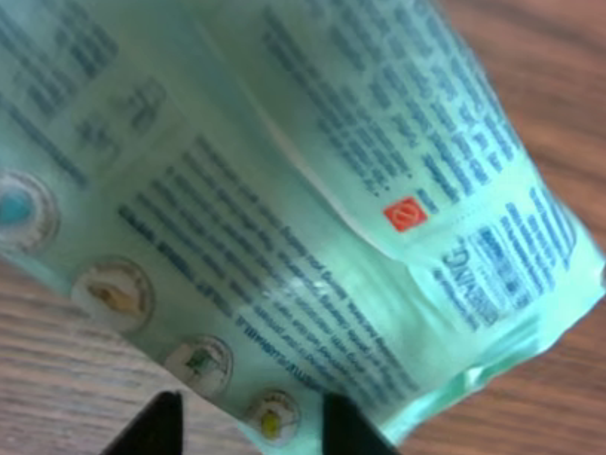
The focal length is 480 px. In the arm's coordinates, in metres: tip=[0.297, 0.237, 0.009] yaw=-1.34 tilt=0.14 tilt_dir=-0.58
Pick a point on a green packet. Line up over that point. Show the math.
Green packet: pixel (223, 146)
Spot straight below the gripper: (249, 371)
Error right in the image ≈ -0.005 m
Error up in the image ≈ 0.053 m
Image right, in the arm's axes = (cos(yaw), sin(yaw)) = (cos(-1.34), sin(-1.34)) = (0.229, -0.973)
Image up, in the arm's axes = (-sin(yaw), cos(yaw)) = (0.973, 0.229)
Move = error right * image right + error up * image up = -0.005 * (0.229, -0.973) + 0.053 * (0.973, 0.229) = (0.050, 0.017) m
Goal = tip + move = (0.297, 0.237) + (0.050, 0.017) = (0.347, 0.254) m
Length of the move = sqrt(0.050^2 + 0.017^2) = 0.053 m
Lined up before moving (within 0.02 m)? 0.053 >= 0.02, so no
